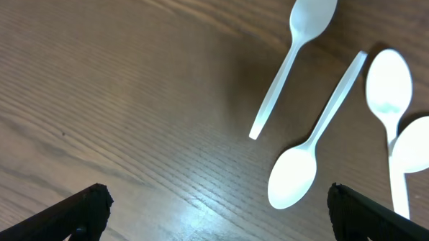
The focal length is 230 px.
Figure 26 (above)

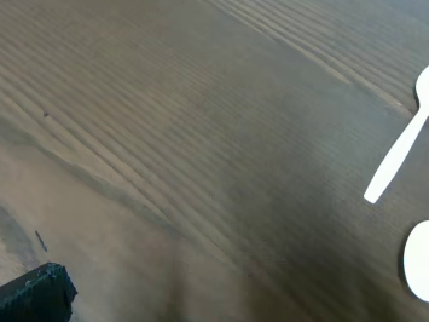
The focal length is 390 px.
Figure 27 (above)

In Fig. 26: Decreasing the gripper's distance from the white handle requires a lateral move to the right.
